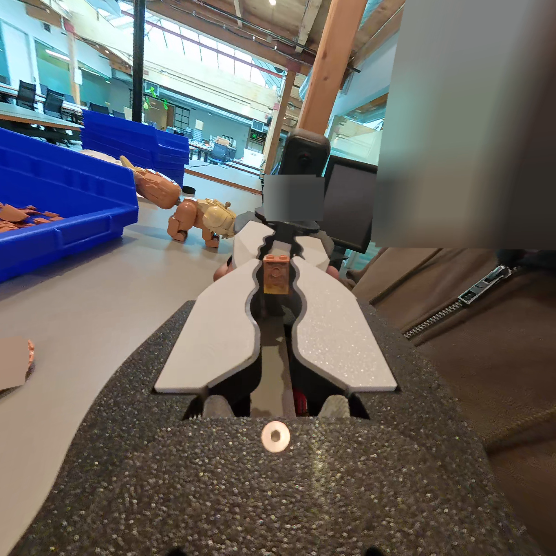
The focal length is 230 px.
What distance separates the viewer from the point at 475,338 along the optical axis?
0.145 m

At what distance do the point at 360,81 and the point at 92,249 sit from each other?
5.876 metres

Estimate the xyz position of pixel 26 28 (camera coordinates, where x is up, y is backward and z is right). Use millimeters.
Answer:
(5177, -4846, -5225)

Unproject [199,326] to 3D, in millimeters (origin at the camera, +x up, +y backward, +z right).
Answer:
(-17, -82, -27)

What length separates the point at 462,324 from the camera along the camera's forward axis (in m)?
0.156

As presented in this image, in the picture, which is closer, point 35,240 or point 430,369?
point 430,369

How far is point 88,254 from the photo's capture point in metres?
0.302

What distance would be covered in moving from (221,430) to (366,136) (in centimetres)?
476.9

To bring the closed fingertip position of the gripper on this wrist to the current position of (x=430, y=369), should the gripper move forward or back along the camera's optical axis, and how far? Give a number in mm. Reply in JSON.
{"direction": "back", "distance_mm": 77}

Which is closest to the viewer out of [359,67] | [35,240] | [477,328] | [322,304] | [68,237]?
[322,304]

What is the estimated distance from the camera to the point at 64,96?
440.5cm

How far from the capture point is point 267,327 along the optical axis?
0.278 m

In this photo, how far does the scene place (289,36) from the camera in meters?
4.917

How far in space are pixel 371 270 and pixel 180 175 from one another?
1.000 m

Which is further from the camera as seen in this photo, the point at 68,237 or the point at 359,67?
the point at 359,67

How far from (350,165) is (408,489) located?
0.950m

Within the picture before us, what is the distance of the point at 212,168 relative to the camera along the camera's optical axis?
7.669 feet

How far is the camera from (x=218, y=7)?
13.808 ft

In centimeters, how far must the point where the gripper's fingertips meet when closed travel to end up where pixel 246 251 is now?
3.5

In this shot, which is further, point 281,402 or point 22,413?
point 281,402

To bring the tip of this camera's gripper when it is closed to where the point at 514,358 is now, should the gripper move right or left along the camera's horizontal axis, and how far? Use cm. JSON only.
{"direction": "right", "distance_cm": 12.5}

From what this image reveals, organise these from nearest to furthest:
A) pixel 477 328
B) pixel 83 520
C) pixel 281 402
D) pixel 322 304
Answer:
1. pixel 83 520
2. pixel 322 304
3. pixel 477 328
4. pixel 281 402

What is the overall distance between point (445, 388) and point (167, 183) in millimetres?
435

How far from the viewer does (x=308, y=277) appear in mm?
109

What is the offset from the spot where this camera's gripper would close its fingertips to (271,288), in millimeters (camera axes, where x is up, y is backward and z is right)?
(-16, -4, -3)

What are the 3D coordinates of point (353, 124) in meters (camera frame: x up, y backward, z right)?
(3.059, -4.645, 1.496)

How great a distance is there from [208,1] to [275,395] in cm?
699.6
